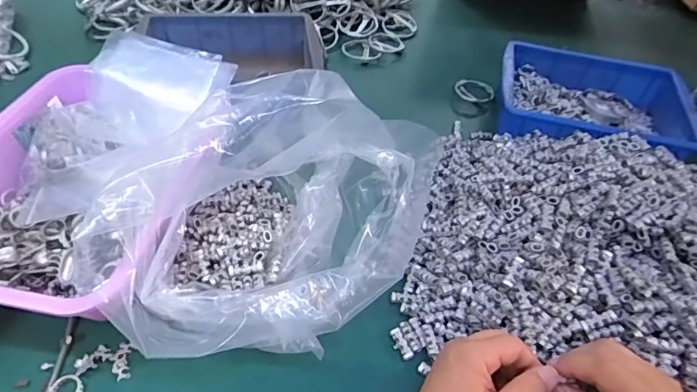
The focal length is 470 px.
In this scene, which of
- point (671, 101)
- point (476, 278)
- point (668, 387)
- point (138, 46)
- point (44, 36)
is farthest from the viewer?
point (44, 36)

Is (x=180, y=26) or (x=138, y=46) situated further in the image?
(x=180, y=26)

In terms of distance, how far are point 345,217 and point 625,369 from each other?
0.936ft

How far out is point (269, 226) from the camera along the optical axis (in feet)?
1.53

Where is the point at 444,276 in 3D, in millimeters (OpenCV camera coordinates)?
(95, 79, 464)

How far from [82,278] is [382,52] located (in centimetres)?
54.5

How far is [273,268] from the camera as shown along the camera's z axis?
1.393 feet

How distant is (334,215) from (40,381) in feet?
0.95

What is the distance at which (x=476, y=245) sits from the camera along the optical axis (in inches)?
18.56

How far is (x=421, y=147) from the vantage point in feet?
1.97

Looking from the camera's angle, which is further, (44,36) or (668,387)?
(44,36)

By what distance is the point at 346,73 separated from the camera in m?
0.74

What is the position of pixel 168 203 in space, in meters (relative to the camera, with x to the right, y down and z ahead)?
(-0.157, 0.007, 0.408)

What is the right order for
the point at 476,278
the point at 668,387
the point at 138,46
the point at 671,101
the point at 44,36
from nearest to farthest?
the point at 668,387, the point at 476,278, the point at 138,46, the point at 671,101, the point at 44,36

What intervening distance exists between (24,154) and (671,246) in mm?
660

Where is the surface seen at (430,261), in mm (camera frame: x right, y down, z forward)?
(84, 68, 486)

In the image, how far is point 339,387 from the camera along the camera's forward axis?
41.9 centimetres

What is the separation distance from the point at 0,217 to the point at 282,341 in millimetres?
304

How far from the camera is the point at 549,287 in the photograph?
0.43 metres

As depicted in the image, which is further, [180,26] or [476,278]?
[180,26]

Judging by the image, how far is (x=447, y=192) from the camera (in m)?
0.54

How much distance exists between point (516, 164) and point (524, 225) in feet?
0.31

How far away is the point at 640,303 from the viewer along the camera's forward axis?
412mm
